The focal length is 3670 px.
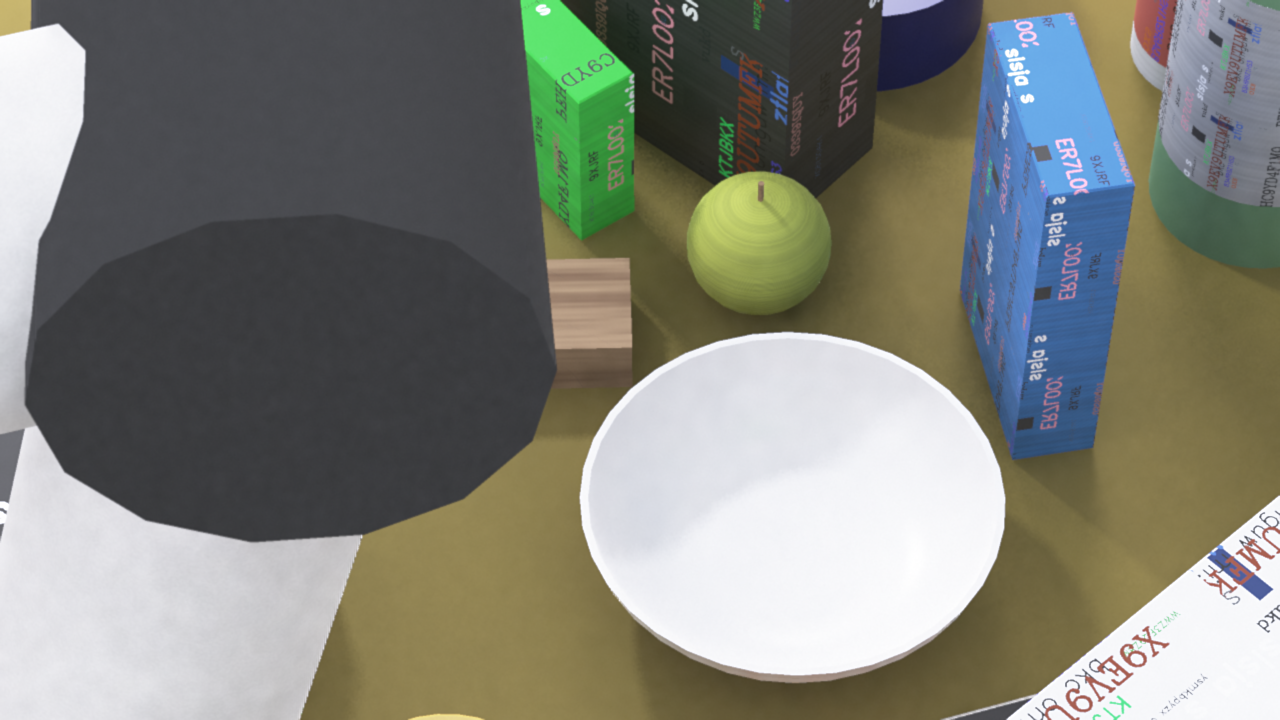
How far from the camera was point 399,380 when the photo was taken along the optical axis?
73.6 cm

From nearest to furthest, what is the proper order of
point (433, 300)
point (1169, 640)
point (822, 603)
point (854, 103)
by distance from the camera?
point (433, 300) → point (1169, 640) → point (822, 603) → point (854, 103)

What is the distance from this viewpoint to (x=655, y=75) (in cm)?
156.5

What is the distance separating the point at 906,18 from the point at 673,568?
0.936ft

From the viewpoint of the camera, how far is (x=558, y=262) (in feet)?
5.01

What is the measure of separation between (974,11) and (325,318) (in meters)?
0.94

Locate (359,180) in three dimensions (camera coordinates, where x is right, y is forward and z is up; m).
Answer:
(-0.054, 0.703, 0.034)

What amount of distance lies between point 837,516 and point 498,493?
0.14 m

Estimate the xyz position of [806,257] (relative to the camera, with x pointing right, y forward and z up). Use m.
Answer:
(0.068, 1.509, 0.042)

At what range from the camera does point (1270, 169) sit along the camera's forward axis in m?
1.51

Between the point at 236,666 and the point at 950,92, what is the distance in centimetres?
83.3

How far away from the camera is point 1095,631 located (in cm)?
144.3

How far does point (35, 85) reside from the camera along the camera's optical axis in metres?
0.74

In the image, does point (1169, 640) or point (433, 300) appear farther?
point (1169, 640)

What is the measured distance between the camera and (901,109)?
5.300 ft

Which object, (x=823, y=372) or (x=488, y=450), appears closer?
(x=488, y=450)

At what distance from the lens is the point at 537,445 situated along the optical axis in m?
1.50
